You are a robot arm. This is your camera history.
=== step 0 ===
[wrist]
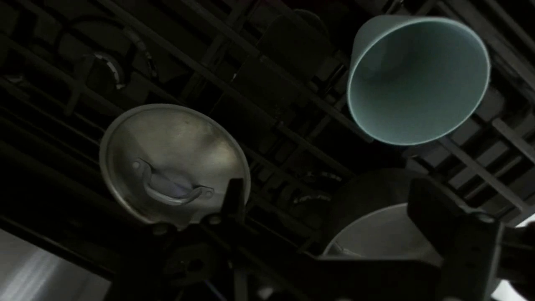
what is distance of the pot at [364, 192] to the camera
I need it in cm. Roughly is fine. 34cm
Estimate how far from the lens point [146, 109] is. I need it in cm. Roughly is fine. 36cm
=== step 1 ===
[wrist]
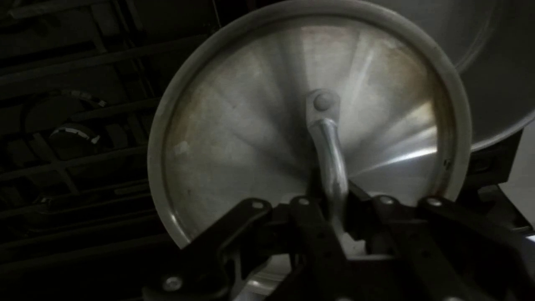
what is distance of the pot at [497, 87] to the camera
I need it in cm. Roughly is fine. 31cm
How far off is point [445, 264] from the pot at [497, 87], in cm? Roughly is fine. 31cm
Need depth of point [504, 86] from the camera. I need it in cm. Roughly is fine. 31cm
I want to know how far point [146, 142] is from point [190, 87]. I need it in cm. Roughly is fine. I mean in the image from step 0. 9cm
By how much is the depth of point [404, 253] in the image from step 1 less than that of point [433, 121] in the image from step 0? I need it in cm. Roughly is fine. 15cm
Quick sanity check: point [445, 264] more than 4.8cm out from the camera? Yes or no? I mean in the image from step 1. Yes
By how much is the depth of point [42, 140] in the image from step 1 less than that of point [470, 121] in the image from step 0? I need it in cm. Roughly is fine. 6cm
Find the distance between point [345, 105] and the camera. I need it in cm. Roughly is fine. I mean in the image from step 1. 16cm
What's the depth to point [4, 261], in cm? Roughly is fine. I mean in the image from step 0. 41cm
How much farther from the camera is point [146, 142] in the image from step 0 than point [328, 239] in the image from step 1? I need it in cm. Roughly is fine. 29cm
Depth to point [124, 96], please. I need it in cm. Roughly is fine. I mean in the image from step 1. 34cm
